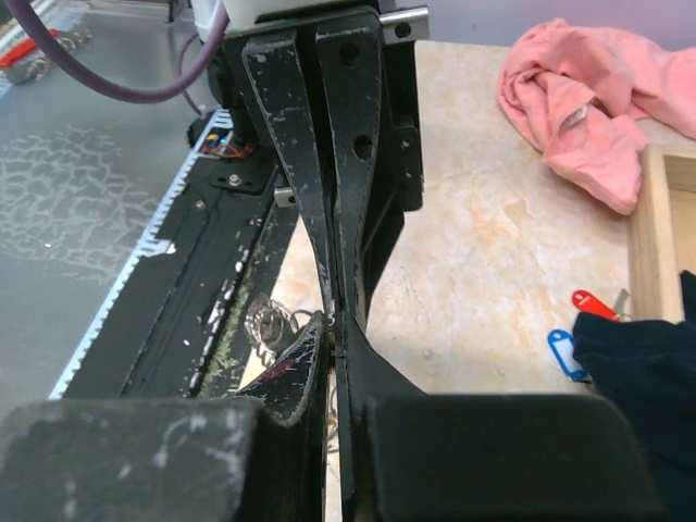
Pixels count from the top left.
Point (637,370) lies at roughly 31.0 cm from the camera.
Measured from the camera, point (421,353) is 39.8 cm away.
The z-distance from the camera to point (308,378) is 8.7 cm.
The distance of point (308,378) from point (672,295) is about 39.3 cm.
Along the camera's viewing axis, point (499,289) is 42.9 cm out.
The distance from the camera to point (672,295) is 35.9 cm.
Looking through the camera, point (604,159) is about 45.7 cm away.
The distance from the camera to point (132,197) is 51.2 cm.
